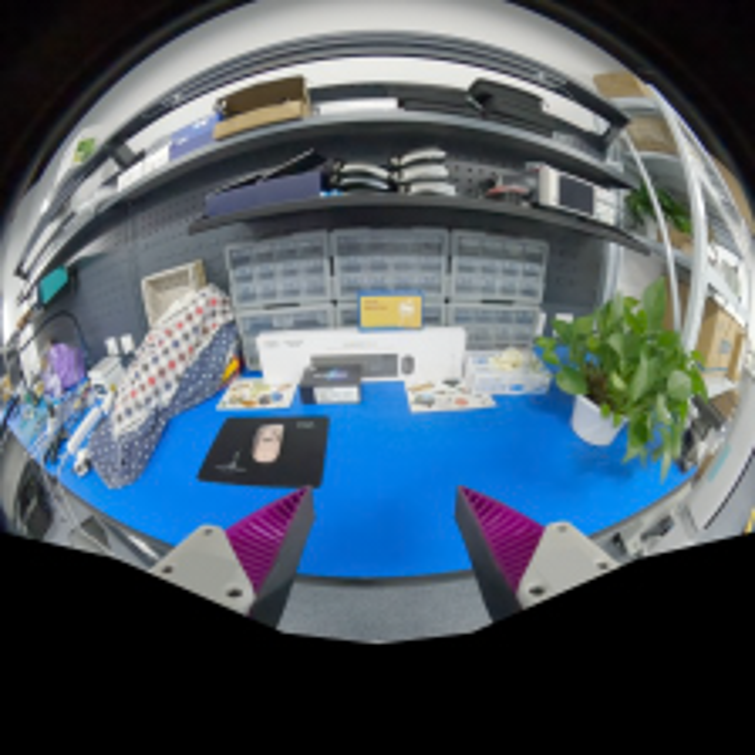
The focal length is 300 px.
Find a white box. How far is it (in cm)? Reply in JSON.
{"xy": [429, 352], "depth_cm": 73.7}
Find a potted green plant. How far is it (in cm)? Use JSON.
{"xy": [618, 365], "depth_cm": 41.3}
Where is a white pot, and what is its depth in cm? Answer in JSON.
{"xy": [588, 423], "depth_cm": 51.0}
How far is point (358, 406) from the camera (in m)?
0.697
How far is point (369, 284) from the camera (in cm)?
71.9
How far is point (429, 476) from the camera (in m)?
0.498
